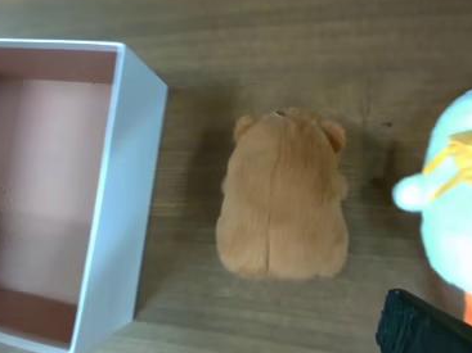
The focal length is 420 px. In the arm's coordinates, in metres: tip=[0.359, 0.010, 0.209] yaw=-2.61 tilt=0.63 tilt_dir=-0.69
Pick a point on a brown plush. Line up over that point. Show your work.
Brown plush: at (281, 225)
Where the gripper would land: (247, 254)
Gap right in the image ≈ 0.019 m
Gap up in the image ≈ 0.016 m
Image right, in the arm's axes = (cos(yaw), sin(yaw)) = (cos(-2.61), sin(-2.61)) = (-0.862, -0.507)
Image up, in the arm's axes = (-sin(yaw), cos(yaw)) = (0.507, -0.862)
Move = gap right · image right + gap up · image up = 0.019 · (-0.862, -0.507) + 0.016 · (0.507, -0.862) = (-0.008, -0.023) m
Goal = tip + move = (0.359, 0.010) + (-0.008, -0.023) = (0.351, -0.013) m
Length of the move = √((-0.008)² + (-0.023)²) = 0.024 m
Lined up to begin with (within 0.02 m)? 0.024 ≥ 0.02, so no
